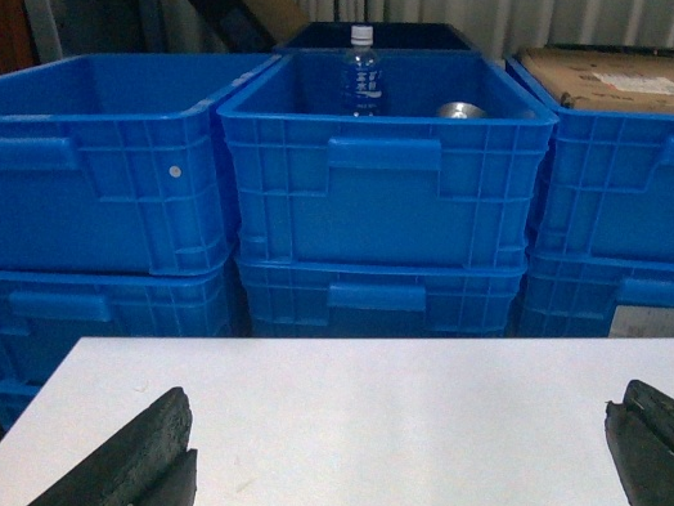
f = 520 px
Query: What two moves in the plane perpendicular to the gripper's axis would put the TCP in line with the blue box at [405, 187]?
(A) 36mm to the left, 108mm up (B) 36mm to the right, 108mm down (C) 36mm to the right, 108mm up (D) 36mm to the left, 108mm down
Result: B
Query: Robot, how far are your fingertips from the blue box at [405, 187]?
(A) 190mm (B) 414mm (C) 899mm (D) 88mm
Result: B
